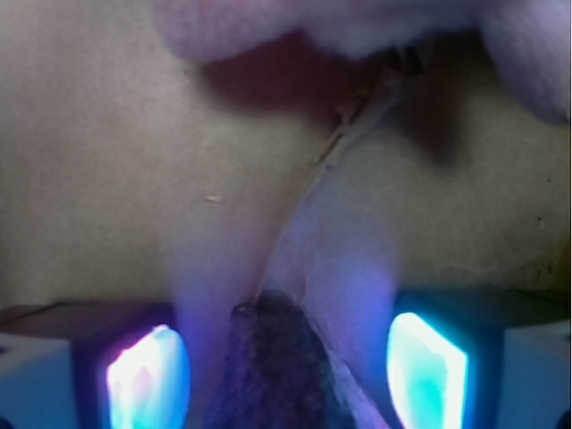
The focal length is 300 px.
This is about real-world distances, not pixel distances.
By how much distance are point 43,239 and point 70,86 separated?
0.028 metres

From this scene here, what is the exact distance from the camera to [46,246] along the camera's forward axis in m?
0.053

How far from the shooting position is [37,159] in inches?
1.95

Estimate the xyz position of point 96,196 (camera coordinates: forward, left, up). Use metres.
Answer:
(0.052, 0.031, 0.004)

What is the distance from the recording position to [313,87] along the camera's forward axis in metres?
0.051

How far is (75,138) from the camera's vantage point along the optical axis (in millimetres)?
49

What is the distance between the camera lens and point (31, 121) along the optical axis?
48 mm

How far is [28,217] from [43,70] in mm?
26

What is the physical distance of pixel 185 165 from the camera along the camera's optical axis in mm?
52

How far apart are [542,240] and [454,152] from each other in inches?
1.10

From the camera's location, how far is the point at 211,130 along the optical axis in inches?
2.00

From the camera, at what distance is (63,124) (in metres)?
0.049

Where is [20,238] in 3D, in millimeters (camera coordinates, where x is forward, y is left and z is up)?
(52, 48, -4)

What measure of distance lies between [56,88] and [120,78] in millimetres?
11
